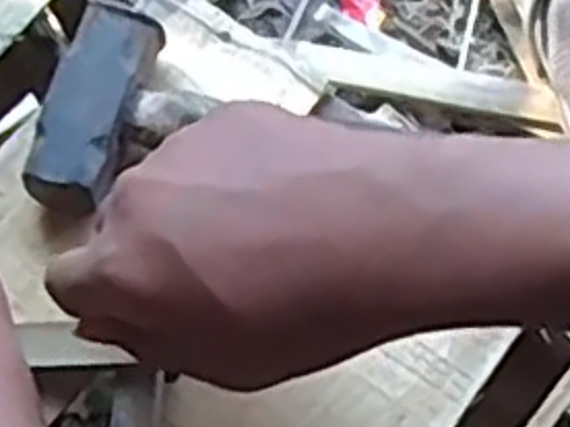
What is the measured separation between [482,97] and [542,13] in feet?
0.248

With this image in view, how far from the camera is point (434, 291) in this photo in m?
0.334

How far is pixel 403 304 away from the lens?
337 millimetres

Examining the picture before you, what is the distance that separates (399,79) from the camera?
0.859 metres

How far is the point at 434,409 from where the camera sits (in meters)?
0.443

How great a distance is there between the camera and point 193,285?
351mm

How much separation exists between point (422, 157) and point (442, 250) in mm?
27

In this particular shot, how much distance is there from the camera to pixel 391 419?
0.442 metres

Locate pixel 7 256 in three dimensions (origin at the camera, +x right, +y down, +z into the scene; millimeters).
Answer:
(-110, 17, 474)

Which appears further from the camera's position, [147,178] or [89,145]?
[89,145]

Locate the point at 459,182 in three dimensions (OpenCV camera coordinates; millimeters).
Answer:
(48, -9, 330)

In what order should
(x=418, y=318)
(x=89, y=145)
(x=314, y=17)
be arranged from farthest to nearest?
1. (x=314, y=17)
2. (x=89, y=145)
3. (x=418, y=318)

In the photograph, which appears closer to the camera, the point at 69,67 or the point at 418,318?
the point at 418,318

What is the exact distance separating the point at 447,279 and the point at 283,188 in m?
0.054

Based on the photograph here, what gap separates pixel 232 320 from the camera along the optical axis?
0.350 meters

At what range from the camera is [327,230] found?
34.1 cm

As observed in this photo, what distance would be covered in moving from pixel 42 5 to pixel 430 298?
258 mm

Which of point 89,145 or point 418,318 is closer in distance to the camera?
point 418,318

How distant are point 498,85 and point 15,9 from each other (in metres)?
0.444

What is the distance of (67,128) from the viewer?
1.497ft

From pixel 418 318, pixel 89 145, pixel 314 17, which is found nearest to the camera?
pixel 418 318

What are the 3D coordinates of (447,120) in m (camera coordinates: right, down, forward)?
(0.118, -0.068, 0.875)

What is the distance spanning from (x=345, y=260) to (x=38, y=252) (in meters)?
0.179
